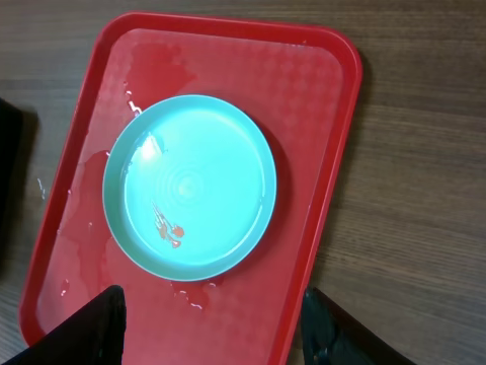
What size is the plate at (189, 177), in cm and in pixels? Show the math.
Real span: about 18.6 cm
Edges: (189, 95), (189, 280)
Span in the image = 280 - 95 = 185 px
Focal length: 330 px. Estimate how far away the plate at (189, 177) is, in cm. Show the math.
Depth = focal length * real span / span in the image = 330 * 18.6 / 185 = 33.2 cm
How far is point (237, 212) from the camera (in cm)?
32.3
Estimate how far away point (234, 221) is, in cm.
32.3
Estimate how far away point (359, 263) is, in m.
0.289
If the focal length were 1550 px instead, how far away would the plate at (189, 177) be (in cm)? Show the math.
Depth = focal length * real span / span in the image = 1550 * 18.6 / 185 = 155.8 cm
